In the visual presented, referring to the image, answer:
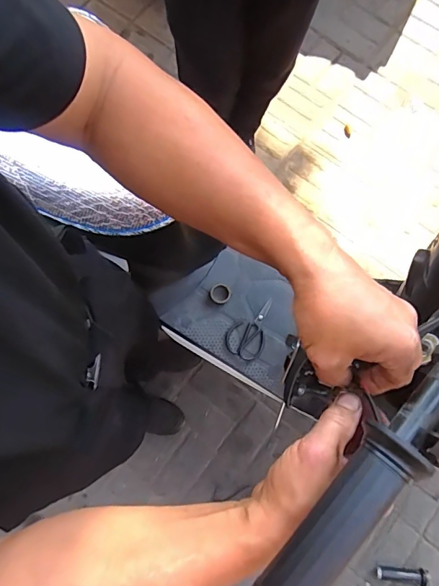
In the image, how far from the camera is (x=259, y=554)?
0.283 meters

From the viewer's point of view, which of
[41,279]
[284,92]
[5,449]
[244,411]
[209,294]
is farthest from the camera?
[284,92]

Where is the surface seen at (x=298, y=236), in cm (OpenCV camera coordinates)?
(5.5, -3.9, 29.4)

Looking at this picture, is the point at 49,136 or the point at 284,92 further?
the point at 284,92

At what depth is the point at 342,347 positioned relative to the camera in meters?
0.291

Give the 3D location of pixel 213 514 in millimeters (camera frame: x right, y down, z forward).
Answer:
(-4, 159, 305)

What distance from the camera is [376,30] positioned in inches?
62.06

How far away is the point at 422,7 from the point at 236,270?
1.413m

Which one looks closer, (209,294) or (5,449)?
(5,449)

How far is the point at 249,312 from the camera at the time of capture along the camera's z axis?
97.6cm

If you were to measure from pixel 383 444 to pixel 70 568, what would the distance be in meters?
0.217

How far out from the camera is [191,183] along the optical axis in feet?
1.000

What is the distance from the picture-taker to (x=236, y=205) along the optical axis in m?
0.300

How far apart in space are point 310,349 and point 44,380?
0.660ft

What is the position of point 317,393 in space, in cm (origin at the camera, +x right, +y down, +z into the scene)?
(8.4, 8.6, 36.3)

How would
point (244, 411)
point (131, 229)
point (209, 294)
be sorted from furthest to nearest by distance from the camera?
point (244, 411) > point (209, 294) > point (131, 229)

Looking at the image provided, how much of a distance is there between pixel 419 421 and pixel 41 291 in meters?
0.275

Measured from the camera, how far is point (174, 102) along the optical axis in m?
0.303

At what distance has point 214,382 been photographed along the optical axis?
1.280m

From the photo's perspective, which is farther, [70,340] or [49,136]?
[70,340]

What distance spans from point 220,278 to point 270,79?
511mm

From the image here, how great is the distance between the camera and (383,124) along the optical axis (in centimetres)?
149.2

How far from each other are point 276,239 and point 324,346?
81mm
